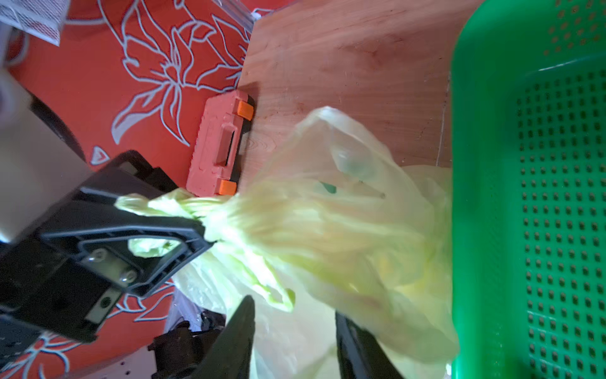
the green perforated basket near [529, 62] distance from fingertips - 31 cm.
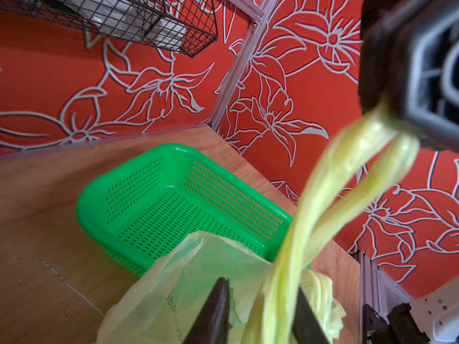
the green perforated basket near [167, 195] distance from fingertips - 42 cm.
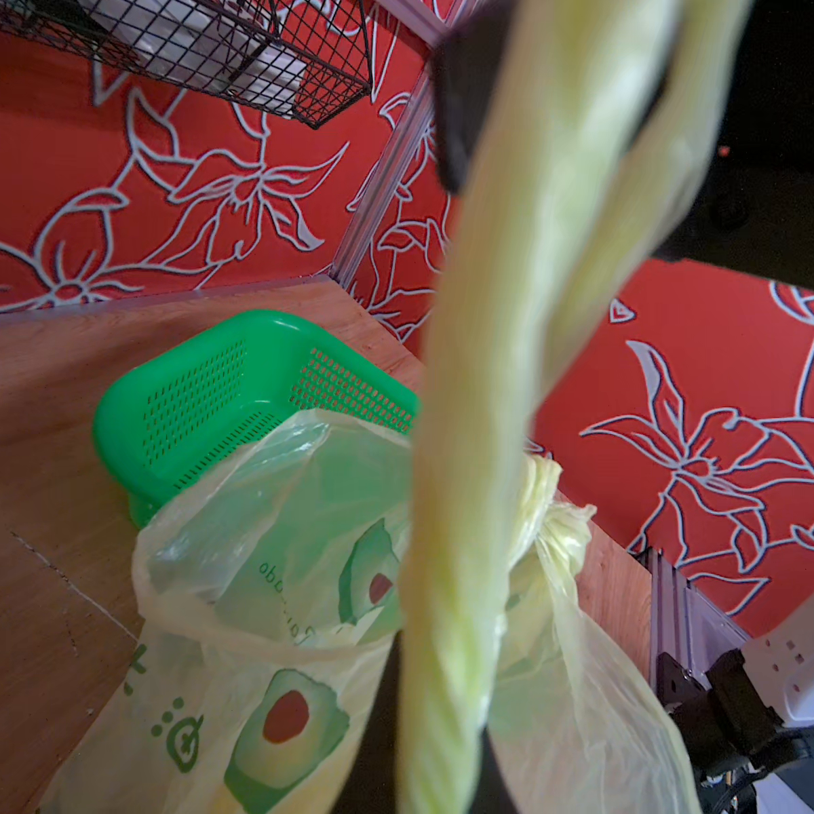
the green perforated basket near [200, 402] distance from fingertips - 38 cm.
